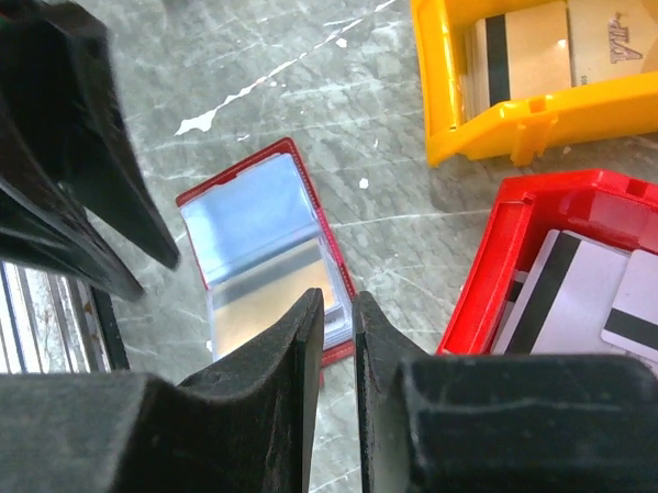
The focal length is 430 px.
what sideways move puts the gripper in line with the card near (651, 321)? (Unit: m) 0.16 meters right.
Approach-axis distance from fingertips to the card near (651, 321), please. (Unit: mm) 33 millimeters.
